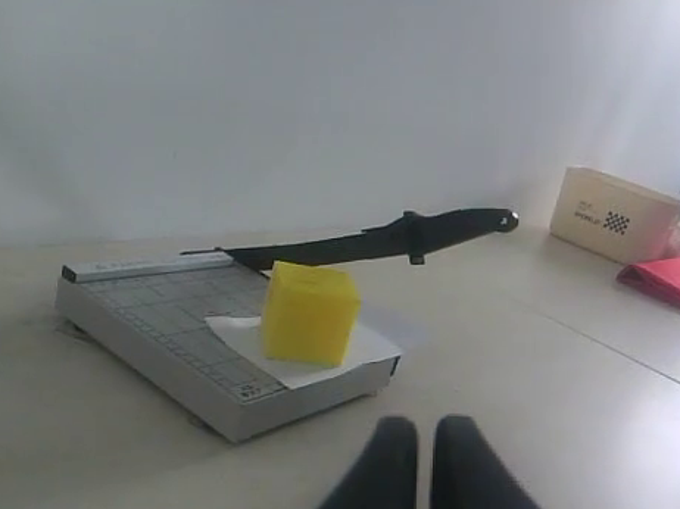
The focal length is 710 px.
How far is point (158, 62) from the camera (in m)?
0.724
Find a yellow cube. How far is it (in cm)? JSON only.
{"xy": [311, 306], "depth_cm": 54.5}
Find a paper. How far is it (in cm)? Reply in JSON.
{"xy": [370, 346], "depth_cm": 62.1}
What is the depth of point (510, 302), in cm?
96.9
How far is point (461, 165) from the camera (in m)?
1.257
